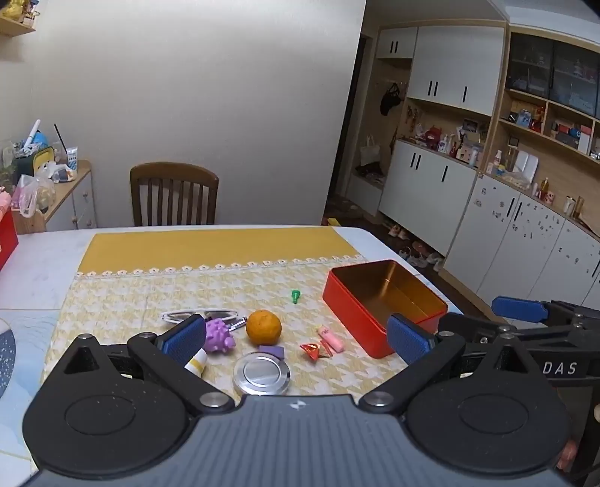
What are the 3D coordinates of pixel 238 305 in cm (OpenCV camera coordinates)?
(-10.4, 10.1, 49.0)

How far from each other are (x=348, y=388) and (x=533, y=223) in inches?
75.98

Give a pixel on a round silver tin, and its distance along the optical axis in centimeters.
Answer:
[261,374], 34.3 centimeters

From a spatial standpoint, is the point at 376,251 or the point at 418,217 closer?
the point at 376,251

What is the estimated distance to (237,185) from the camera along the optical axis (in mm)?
1395

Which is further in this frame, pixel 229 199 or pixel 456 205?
pixel 456 205

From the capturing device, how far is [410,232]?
105.36 inches

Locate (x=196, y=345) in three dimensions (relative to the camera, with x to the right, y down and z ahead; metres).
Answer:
(-0.046, 0.044, 0.117)

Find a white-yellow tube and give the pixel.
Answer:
(197, 363)

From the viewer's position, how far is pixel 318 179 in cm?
157.5

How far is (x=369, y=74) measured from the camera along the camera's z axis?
2.745 meters

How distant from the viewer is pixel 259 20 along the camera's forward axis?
0.984 metres

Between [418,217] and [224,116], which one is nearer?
[224,116]

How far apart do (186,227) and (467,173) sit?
213.7cm

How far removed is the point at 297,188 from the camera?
1.549m

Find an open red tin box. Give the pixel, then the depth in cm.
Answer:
(382, 303), 58.4 cm

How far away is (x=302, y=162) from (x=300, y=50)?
61.8cm

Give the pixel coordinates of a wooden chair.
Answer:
(174,193)

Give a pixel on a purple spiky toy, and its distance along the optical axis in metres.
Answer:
(220, 334), 0.373 metres

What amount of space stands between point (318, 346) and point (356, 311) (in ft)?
0.309

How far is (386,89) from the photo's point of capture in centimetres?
287.2

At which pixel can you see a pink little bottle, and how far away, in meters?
(330, 334), 0.447 meters

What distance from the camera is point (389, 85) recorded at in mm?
2847
